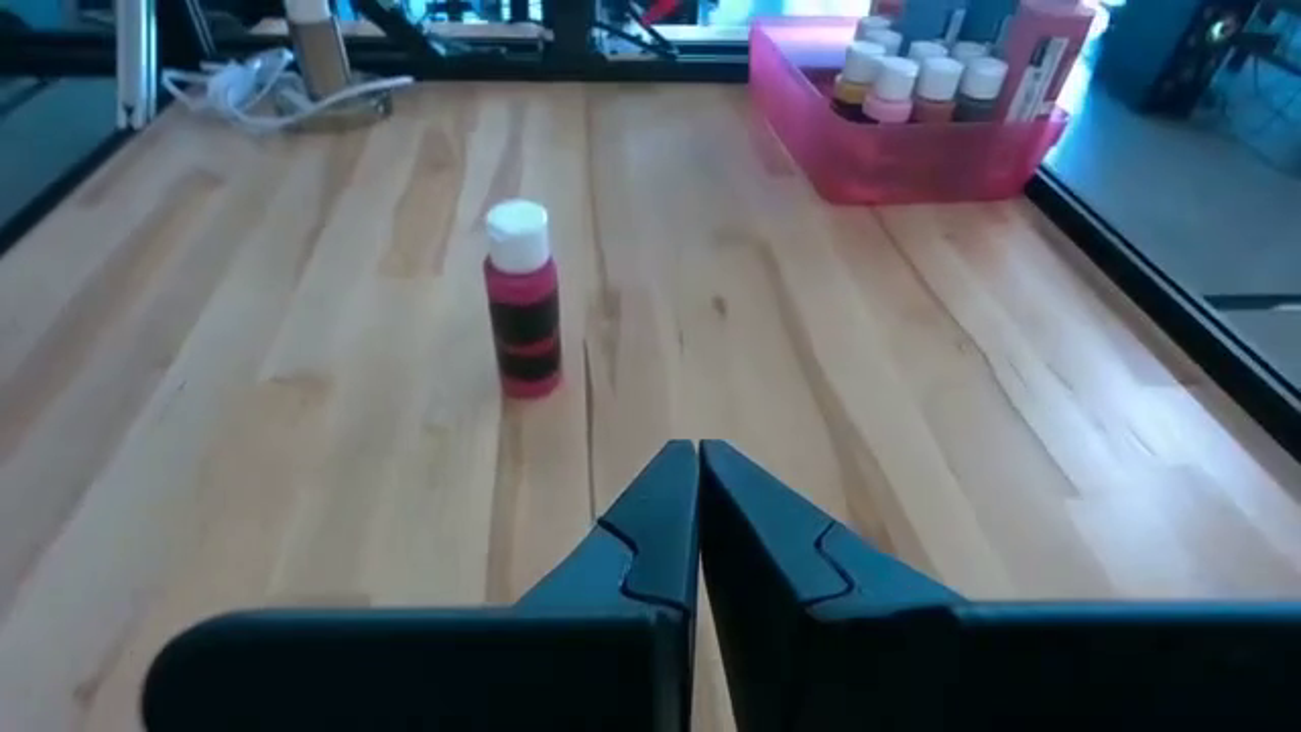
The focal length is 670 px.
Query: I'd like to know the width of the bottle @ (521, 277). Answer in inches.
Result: Approx. 1.2 in.
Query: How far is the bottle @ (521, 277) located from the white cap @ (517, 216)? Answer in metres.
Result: Approx. 0.026 m.
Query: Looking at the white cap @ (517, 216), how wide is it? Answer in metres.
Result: Approx. 0.025 m.
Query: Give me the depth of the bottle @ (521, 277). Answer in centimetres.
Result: Approx. 29.2 cm.
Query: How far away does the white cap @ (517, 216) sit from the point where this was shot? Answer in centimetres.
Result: Approx. 28.8 cm.
